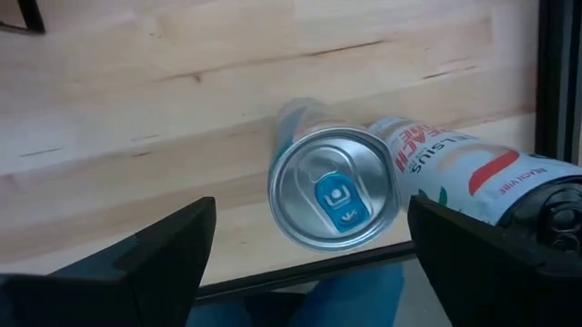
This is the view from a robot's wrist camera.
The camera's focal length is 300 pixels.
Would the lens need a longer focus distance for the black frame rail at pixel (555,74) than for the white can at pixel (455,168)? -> Yes.
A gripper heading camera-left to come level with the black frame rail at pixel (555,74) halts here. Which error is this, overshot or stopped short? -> Overshot.
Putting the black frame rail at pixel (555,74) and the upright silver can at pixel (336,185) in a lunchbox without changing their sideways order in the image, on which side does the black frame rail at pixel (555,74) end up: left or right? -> Right.
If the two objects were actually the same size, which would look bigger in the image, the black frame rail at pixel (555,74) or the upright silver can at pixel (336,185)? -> The upright silver can.
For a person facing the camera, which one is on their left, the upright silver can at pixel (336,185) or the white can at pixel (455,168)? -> The white can.
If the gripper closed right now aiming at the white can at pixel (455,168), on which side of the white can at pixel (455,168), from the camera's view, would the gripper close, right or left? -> Left.
